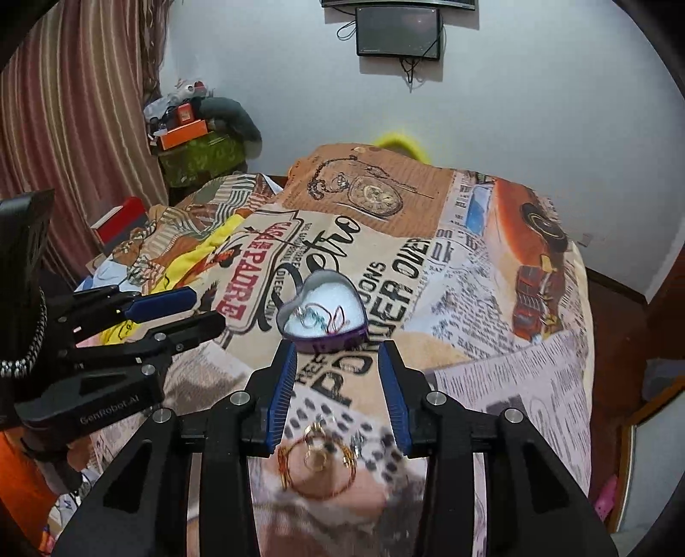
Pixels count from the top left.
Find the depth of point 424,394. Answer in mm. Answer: Seen from the camera, point 424,394 lies at a depth of 79mm.
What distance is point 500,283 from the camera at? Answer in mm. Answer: The distance between the camera and point 500,283 comes out to 375mm.
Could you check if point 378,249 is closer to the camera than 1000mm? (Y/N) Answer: Y.
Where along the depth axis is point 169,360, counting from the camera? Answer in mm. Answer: Point 169,360 sits 116mm from the camera.
